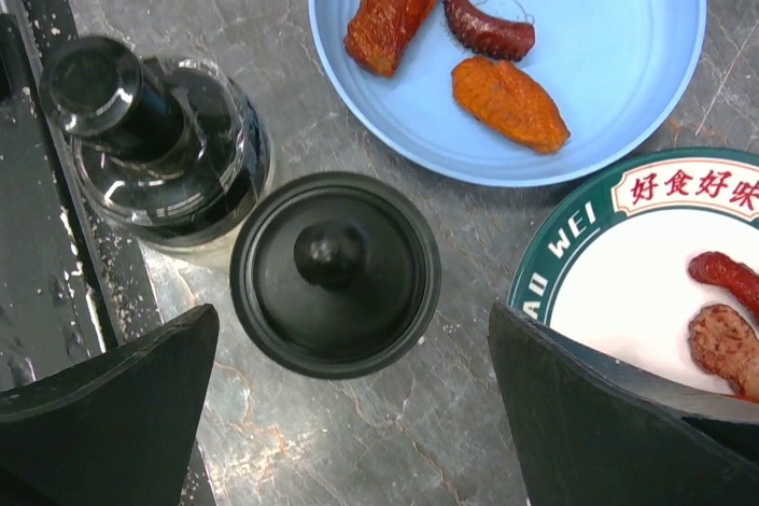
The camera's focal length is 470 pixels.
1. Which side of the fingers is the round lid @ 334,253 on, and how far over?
0.3 centimeters left
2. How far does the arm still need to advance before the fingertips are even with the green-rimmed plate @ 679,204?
9.1 centimeters
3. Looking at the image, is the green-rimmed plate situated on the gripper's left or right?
right
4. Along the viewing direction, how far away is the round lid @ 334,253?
9.5 centimeters
